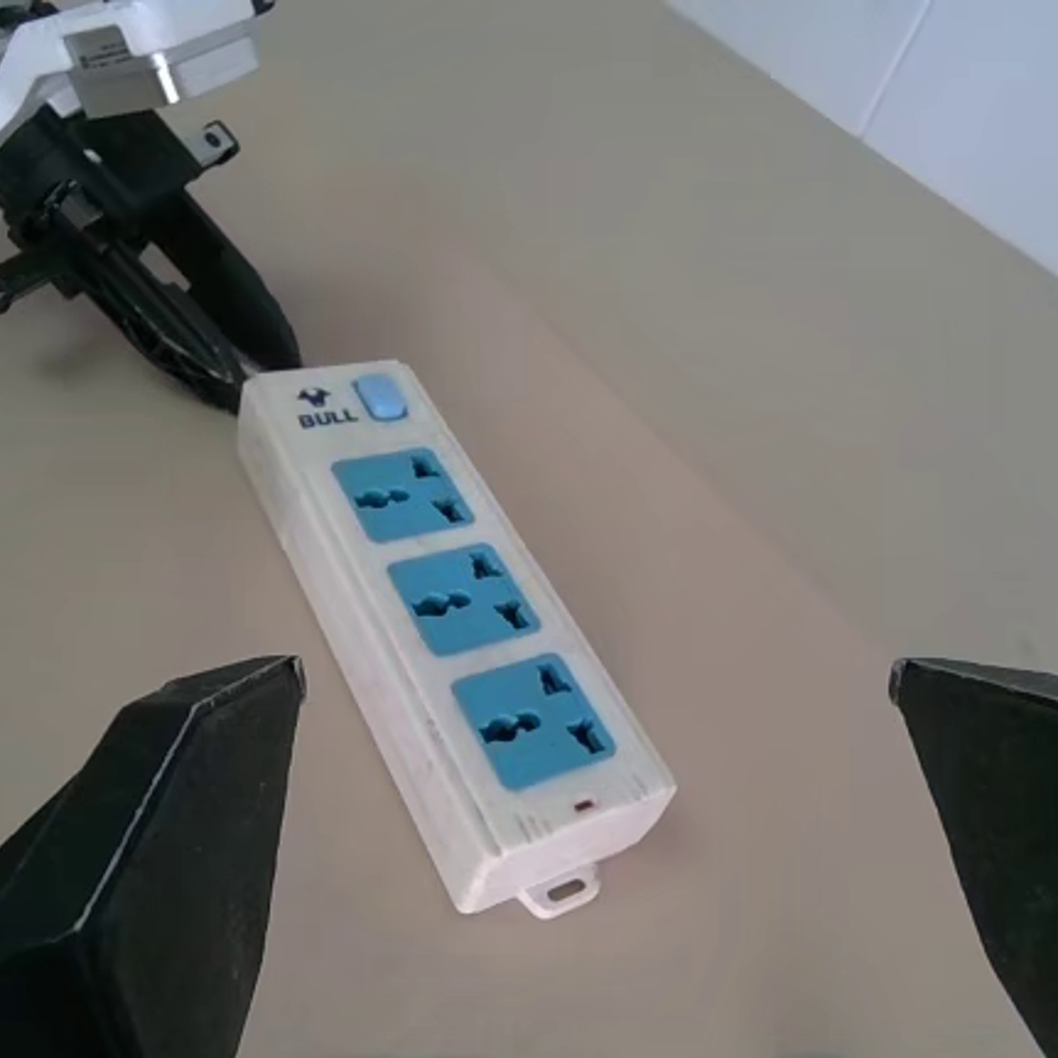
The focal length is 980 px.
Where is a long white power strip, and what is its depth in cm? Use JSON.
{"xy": [526, 772], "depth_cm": 24.1}
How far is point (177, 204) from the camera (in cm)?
32.4
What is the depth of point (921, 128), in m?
0.604
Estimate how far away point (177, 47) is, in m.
0.272
